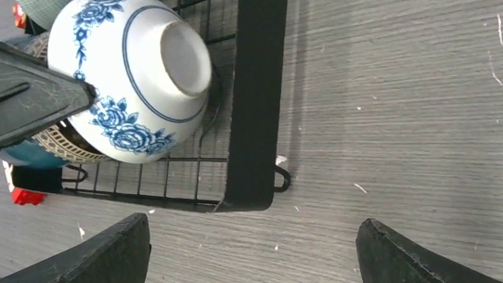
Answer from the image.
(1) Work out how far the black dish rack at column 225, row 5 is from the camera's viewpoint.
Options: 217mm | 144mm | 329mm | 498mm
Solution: 329mm
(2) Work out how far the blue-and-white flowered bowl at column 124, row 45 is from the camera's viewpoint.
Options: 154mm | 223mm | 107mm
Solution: 223mm
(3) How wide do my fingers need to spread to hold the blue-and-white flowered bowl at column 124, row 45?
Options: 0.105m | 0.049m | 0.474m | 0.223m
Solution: 0.105m
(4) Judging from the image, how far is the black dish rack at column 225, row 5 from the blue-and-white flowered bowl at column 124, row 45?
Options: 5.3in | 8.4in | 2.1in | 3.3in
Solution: 5.3in
